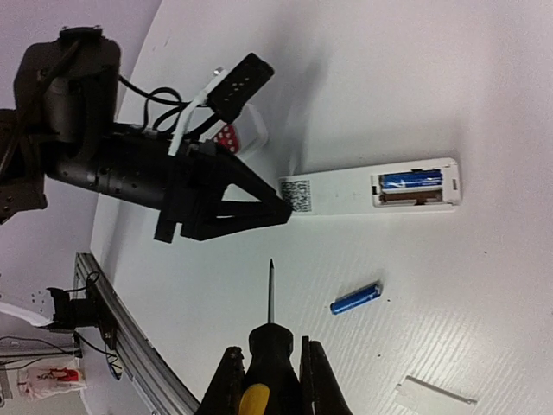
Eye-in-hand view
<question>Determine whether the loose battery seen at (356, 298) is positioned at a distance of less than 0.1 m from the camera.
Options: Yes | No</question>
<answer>No</answer>
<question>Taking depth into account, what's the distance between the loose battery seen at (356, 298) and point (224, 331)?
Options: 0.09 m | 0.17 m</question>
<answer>0.17 m</answer>
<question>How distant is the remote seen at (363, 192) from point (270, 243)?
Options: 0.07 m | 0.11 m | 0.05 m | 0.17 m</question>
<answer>0.11 m</answer>
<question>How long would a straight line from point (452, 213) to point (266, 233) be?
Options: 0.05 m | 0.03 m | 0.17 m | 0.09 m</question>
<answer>0.17 m</answer>
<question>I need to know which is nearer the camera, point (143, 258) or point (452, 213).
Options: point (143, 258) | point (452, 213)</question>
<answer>point (452, 213)</answer>
